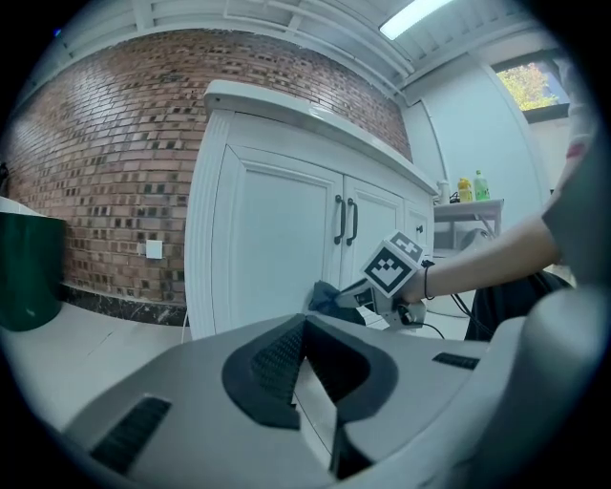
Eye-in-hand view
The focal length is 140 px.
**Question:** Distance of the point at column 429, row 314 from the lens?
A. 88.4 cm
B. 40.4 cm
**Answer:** A

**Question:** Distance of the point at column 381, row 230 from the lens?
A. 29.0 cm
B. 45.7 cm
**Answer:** B

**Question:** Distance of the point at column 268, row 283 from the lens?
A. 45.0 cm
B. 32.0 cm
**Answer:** B

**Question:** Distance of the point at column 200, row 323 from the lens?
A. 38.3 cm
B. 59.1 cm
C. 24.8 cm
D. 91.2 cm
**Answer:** C

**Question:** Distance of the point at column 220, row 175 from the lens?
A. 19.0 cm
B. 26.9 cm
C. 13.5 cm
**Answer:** B

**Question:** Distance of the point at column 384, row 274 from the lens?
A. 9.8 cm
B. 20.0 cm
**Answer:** B

